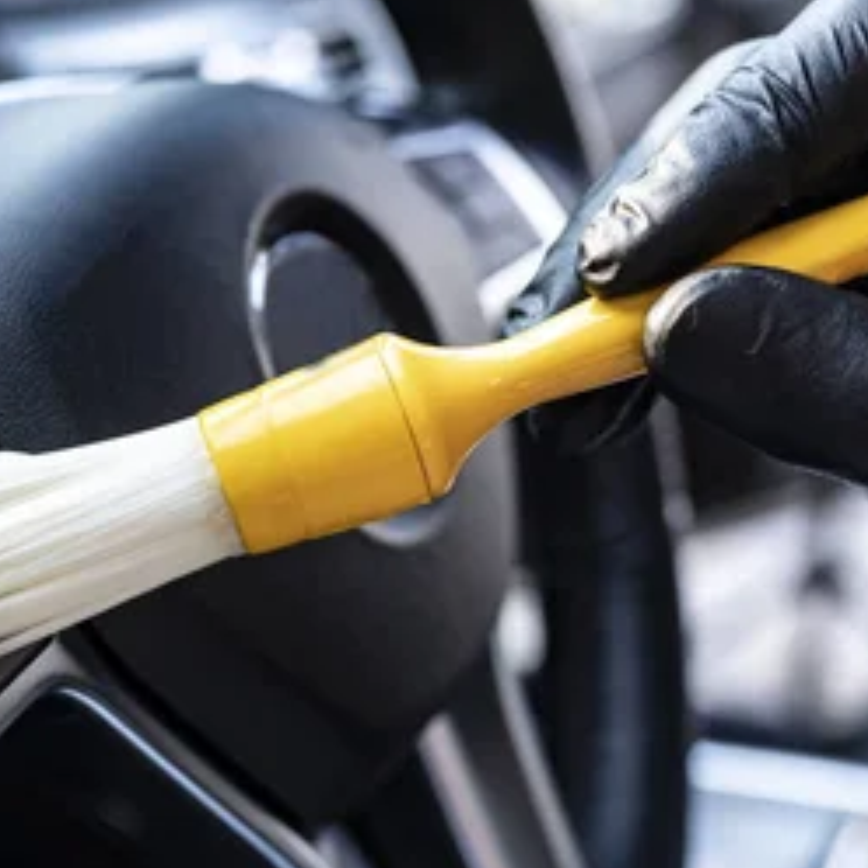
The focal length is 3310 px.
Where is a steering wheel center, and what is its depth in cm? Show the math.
Location: (190, 323)
Edge pixels: (64, 99), (407, 743)
Size in pixels = sqrt((407 - 64)**2 + (743 - 99)**2) = 730 px
Real size ~ 14.3 cm
Distance = focal length * real size / size in pixels = 3310 * 14.3 / 730 = 64.8 cm
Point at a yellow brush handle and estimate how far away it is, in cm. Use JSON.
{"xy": [600, 341], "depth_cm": 55.1}
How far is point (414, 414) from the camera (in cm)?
52.3
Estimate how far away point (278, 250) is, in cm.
67.0
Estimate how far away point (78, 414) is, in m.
0.603
